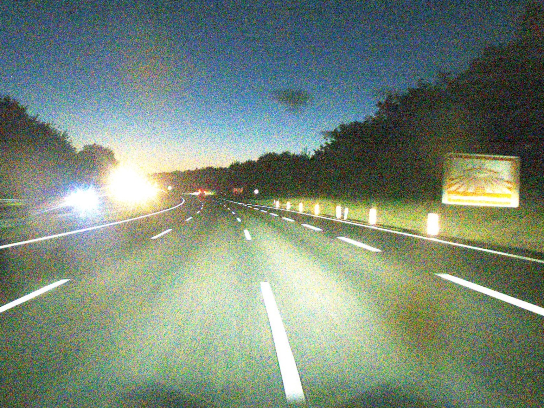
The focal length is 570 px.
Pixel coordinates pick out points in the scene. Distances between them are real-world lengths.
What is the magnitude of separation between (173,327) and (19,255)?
31.5ft

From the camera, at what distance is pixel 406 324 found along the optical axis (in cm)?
717

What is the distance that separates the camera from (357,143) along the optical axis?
69.0 meters

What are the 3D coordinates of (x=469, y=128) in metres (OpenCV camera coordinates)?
(11.33, -4.11, 32.66)

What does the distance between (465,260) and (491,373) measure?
33.1ft

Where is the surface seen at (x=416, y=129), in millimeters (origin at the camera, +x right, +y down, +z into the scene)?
(13401, -6611, 52870)

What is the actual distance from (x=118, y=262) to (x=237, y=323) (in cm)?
720

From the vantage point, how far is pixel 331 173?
6758cm

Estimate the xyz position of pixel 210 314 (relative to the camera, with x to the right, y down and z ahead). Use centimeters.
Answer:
(-83, 143, 768)

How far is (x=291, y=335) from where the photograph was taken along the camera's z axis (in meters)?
6.46

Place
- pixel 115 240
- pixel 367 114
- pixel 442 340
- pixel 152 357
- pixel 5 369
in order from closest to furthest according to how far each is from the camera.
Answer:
pixel 5 369, pixel 152 357, pixel 442 340, pixel 115 240, pixel 367 114

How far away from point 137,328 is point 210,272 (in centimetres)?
535

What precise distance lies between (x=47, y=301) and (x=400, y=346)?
17.5 feet

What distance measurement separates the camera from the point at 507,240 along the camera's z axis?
24377 millimetres

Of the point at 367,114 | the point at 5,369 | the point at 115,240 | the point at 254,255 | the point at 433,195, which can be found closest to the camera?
the point at 5,369

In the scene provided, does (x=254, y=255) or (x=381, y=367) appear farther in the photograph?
(x=254, y=255)

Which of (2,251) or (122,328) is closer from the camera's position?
(122,328)

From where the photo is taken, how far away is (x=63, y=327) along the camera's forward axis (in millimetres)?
6763

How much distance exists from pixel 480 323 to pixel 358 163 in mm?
53987

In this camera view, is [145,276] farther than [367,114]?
No

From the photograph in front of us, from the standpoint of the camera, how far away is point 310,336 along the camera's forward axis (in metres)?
6.50

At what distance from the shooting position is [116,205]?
4838 centimetres

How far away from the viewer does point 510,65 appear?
109 feet
